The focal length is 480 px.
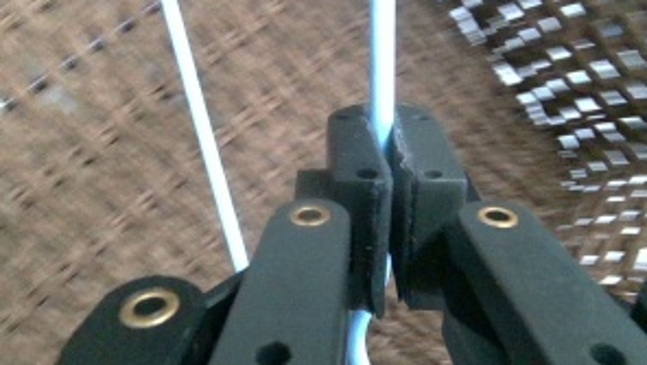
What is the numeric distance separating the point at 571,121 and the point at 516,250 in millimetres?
174

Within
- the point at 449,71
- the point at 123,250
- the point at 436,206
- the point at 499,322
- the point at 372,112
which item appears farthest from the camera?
the point at 449,71

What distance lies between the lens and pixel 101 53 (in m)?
0.17

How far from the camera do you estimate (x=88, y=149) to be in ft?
0.54

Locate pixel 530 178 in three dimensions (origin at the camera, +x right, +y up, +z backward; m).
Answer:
(0.102, 0.002, -0.229)

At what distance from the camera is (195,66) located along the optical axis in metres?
0.18

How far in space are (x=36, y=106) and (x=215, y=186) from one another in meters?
0.06

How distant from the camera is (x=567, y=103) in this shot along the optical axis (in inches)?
8.34

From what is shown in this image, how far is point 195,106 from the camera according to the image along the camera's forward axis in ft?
0.58

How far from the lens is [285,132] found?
0.623 ft

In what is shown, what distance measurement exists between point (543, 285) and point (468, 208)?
0.83 inches

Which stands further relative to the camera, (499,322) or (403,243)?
(403,243)

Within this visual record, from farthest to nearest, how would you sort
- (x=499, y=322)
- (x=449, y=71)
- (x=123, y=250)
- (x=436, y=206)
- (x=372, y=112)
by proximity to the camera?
(x=449, y=71) > (x=123, y=250) > (x=372, y=112) > (x=436, y=206) > (x=499, y=322)

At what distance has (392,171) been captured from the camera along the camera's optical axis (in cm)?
10.1

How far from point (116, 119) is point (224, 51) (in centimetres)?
4.8

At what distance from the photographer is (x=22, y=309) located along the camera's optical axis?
0.15m

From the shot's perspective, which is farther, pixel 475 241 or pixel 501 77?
pixel 501 77

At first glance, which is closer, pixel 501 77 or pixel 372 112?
pixel 372 112

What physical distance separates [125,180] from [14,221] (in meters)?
0.04

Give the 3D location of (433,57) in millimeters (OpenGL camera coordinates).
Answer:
(52, 58, -220)

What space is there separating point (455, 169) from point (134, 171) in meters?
0.12

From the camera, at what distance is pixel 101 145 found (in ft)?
0.55

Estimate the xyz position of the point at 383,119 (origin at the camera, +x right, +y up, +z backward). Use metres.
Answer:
(0.014, 0.014, -0.108)
